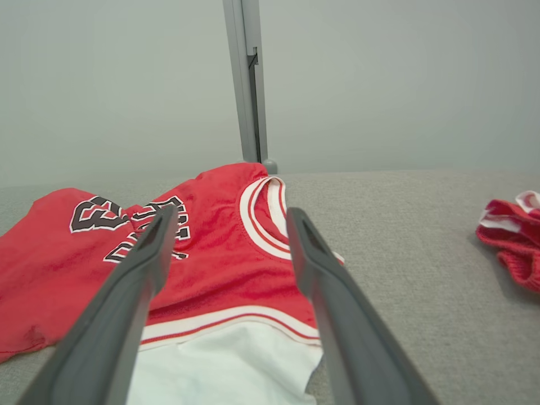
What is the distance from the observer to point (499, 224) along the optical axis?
25.3cm

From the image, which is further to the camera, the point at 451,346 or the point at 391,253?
the point at 391,253

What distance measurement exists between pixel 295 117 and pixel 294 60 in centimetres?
12.0

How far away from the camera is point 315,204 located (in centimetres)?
33.8

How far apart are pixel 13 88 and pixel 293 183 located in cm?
81.8

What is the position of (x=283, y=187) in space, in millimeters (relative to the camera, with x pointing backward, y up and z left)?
(-356, 19, -17)

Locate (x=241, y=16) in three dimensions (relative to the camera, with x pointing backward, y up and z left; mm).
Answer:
(-539, 373, 57)

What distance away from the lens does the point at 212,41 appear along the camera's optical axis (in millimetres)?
564

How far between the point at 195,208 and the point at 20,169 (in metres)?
0.90

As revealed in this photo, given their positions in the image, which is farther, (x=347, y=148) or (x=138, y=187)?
(x=347, y=148)

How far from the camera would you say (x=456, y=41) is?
0.55 m

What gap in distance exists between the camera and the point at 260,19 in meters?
0.54

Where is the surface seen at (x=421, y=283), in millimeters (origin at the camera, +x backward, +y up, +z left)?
(-237, -66, -121)

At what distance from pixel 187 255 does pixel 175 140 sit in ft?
1.69

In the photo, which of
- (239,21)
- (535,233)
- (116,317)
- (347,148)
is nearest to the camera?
(116,317)

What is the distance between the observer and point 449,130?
2.098 feet

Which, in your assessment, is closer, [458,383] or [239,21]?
[458,383]

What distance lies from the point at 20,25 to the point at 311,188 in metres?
0.78

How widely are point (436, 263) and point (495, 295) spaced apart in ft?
0.14

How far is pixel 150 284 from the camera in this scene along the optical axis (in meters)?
0.07

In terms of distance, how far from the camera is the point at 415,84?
1.944 feet

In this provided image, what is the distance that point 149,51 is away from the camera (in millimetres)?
578

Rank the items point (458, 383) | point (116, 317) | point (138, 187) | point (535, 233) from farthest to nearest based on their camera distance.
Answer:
1. point (138, 187)
2. point (535, 233)
3. point (458, 383)
4. point (116, 317)
